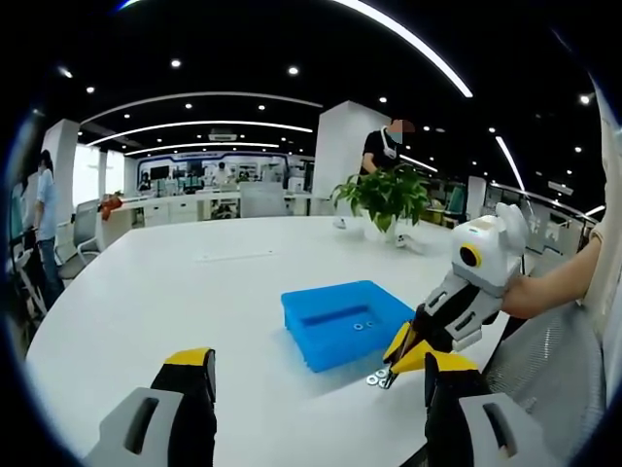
Tell me the distance between the surface at (264, 161) and the surface at (191, 154).
(A) 700.8 cm (B) 205.2 cm (C) 465.3 cm (D) 309.0 cm
(B)
Which one is more distant from the lens: the surface at (404, 269) or the surface at (264, 161)?
(A) the surface at (404, 269) (B) the surface at (264, 161)
(B)
camera to the surface at (367, 377) distance pls
(A) 32.9 cm (B) 21.7 cm
(B)
Find out if the surface at (314, 249) is farther than 32 cm from the camera
(A) Yes (B) No
(A)
Does the surface at (389, 190) appear closer to the camera than the surface at (379, 298) in this picture?
(A) Yes (B) No
(B)
